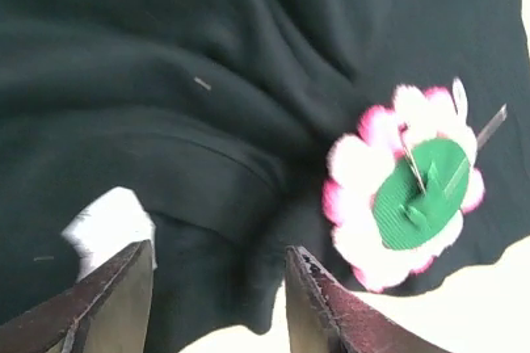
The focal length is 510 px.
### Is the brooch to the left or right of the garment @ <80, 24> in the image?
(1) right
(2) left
1

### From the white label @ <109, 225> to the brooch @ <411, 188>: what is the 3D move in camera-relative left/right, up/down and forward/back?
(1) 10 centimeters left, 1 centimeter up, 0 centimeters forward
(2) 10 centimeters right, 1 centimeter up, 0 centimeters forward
2

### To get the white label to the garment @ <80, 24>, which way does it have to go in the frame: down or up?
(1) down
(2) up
2

